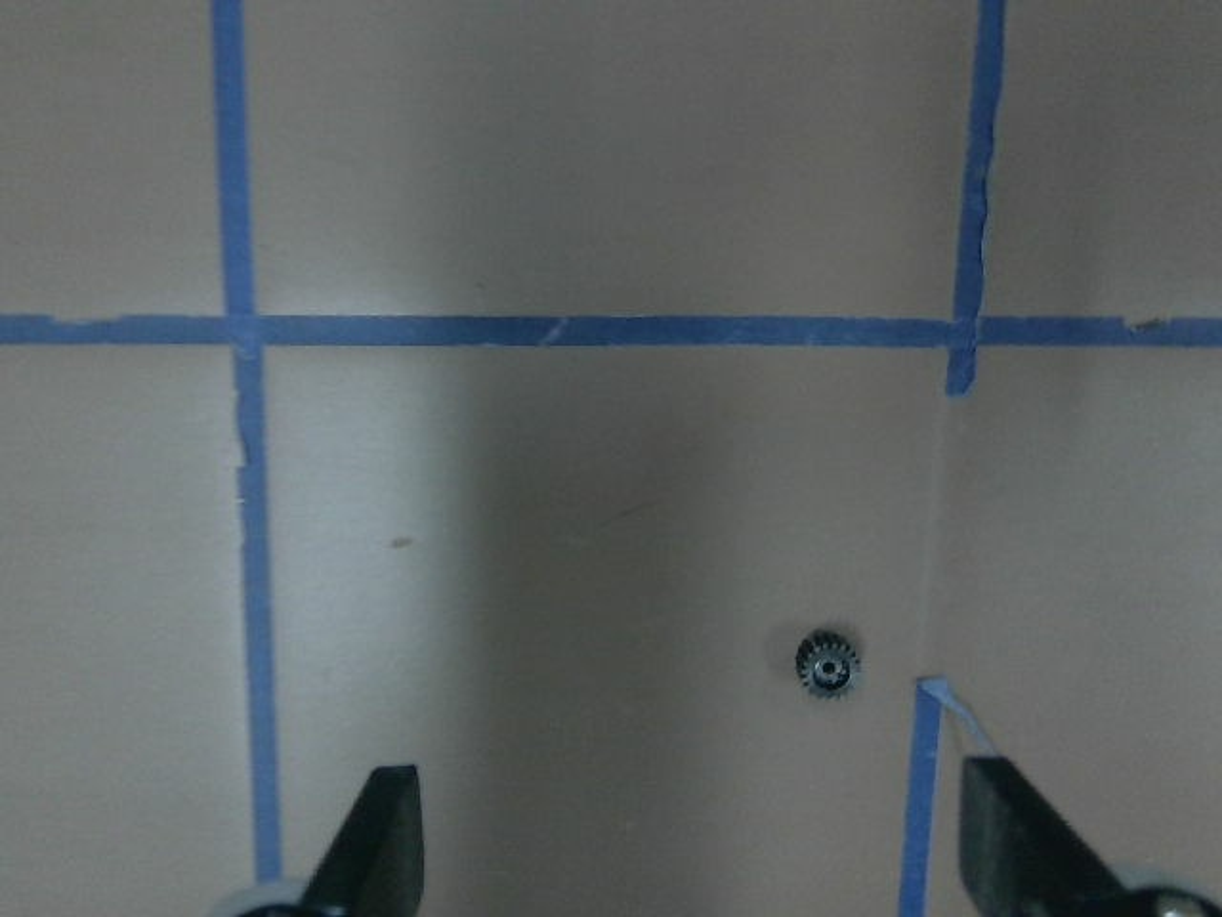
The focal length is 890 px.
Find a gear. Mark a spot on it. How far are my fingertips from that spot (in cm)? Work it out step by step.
Where the fingertips would meet: pixel (684, 779), depth ≈ 16.0 cm
Gear: pixel (829, 663), depth ≈ 31.4 cm
Ahead = object depth - fingertip depth = 31.4 - 16.0 = 15.4 cm
Right of the fingertips ≈ 6.3 cm
Down from the fingertips ≈ 1.4 cm
Total distance = sqrt(ahead^2 + right^2 + down^2) = sqrt(15.4^2 + 6.3^2 + 1.4^2) = 16.7 cm
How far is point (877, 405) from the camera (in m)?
0.302
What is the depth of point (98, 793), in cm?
32.2
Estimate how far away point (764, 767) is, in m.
0.323
